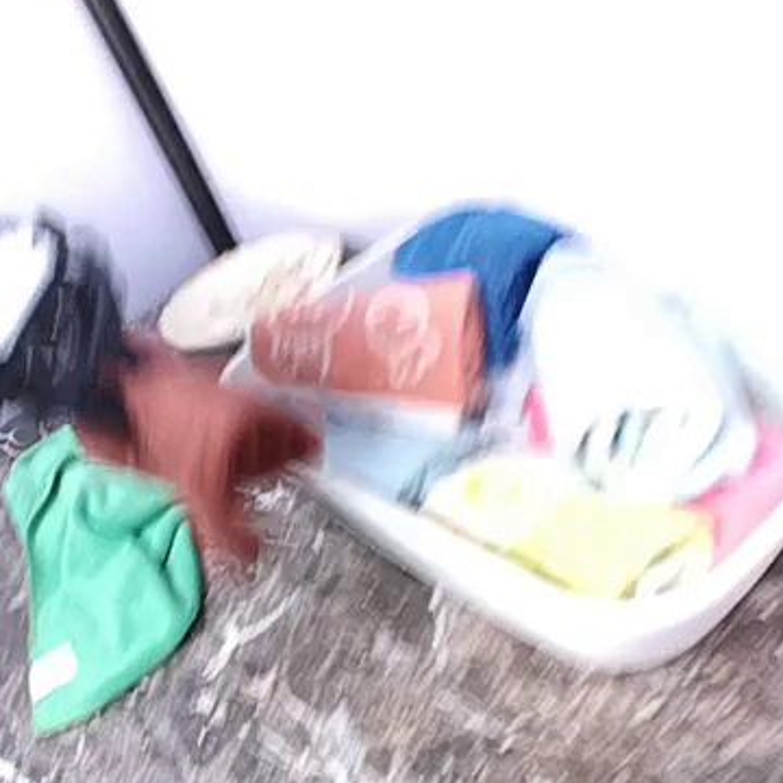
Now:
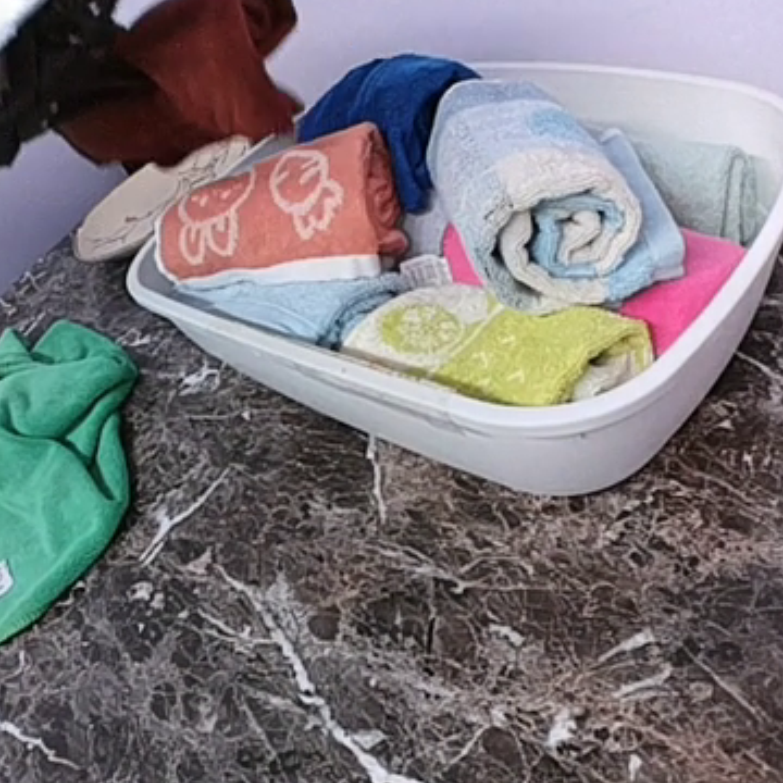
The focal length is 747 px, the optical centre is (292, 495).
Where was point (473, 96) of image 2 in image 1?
[578, 281]
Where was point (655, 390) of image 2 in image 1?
[708, 605]
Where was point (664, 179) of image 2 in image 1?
[739, 367]
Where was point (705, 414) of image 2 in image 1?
[748, 604]
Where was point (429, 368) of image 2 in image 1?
[505, 543]
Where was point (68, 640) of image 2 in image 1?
[128, 737]
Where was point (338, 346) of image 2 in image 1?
[418, 506]
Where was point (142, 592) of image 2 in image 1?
[205, 703]
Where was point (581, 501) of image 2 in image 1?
[623, 679]
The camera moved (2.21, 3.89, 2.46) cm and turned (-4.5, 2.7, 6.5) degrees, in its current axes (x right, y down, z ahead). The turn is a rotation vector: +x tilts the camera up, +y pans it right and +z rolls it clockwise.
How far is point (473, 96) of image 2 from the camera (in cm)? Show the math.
Same point in image 1: (578, 281)
Lens distortion: too large to triangulate
Estimated depth: about 31.0 cm
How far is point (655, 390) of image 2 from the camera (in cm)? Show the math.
Same point in image 1: (708, 605)
Lens distortion: too large to triangulate
Estimated depth: about 22.6 cm
